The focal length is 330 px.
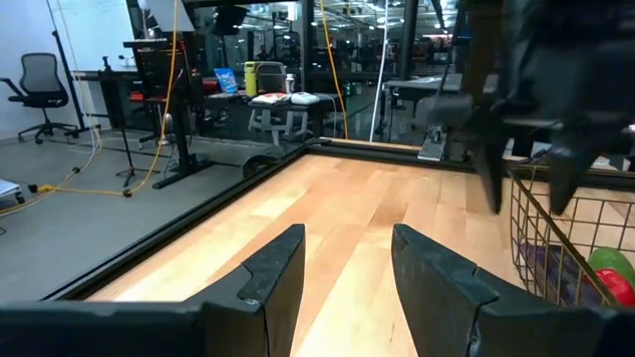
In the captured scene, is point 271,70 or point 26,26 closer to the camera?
point 271,70

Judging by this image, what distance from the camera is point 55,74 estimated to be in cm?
384.0

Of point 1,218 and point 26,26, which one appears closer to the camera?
point 1,218

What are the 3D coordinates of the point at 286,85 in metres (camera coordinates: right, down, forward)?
(-0.241, -0.721, 2.534)

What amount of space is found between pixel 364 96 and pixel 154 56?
72.77 inches

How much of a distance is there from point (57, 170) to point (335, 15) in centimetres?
321.4

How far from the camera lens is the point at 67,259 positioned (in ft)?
6.14

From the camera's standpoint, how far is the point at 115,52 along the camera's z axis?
12.454 ft

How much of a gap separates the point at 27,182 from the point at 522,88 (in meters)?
3.99

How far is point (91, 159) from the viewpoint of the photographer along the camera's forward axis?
3.63 meters

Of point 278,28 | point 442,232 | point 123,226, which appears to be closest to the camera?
point 442,232

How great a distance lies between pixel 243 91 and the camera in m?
2.62

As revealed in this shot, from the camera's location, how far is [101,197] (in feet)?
8.86

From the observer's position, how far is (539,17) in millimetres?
222

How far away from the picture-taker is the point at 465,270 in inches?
2.83

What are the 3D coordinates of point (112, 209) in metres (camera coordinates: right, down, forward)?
(-1.562, 0.234, 2.478)

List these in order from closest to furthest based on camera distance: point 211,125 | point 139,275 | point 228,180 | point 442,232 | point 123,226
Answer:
point 139,275 < point 442,232 < point 123,226 < point 228,180 < point 211,125

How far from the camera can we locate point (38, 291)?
1.63 meters

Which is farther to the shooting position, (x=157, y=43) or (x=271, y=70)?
(x=271, y=70)

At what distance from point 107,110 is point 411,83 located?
430.3cm

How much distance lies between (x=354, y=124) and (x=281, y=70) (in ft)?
3.13

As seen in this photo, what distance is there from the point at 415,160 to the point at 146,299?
23.42 inches

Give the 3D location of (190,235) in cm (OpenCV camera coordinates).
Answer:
(-18.5, 8.2, 47.1)
